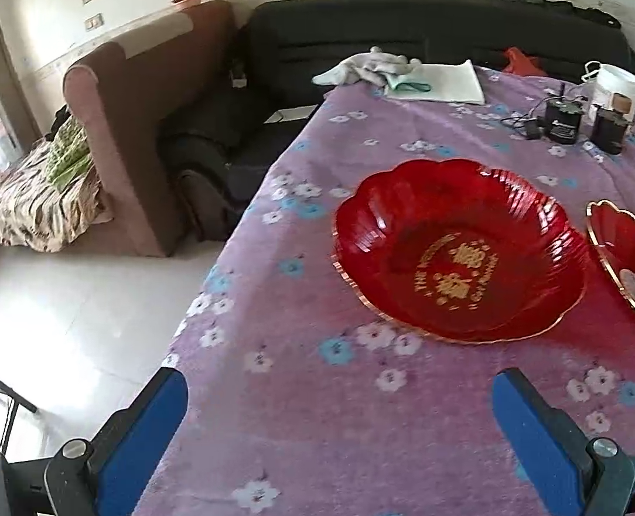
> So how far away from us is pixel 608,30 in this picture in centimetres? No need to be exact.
Around 95cm
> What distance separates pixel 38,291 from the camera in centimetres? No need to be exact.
Around 149cm
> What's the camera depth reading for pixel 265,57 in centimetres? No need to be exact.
Around 146cm
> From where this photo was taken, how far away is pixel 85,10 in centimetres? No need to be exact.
Around 157cm
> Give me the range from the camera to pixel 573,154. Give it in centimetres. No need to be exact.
Around 40cm
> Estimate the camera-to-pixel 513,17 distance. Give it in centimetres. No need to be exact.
Around 109cm
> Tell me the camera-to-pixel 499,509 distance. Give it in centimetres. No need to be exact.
Around 15cm
